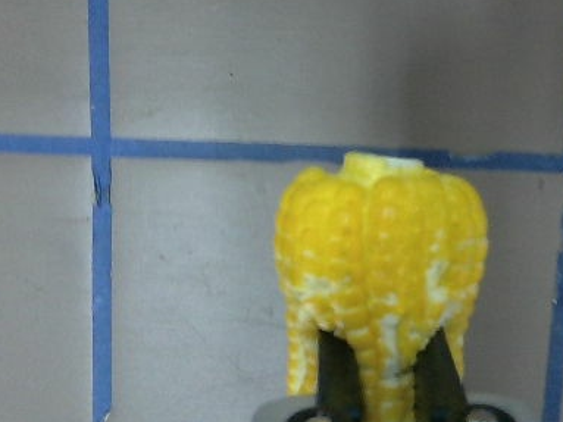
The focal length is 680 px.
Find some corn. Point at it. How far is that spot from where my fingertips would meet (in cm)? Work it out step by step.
Where the fingertips would meet: at (378, 367), depth ~ 16.0 cm
Corn: at (382, 246), depth ~ 13.8 cm
Forward = object depth - fingertip depth = 13.8 - 16.0 = -2.2 cm
Right of the fingertips ~ -0.1 cm
Down from the fingertips ~ -3.3 cm
Straight-line distance = sqrt(forward**2 + right**2 + down**2) = sqrt((-2.2)**2 + (-0.1)**2 + (-3.3)**2) = 4.0 cm
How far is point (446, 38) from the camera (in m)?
0.334
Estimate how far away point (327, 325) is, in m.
0.142
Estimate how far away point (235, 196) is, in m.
0.348
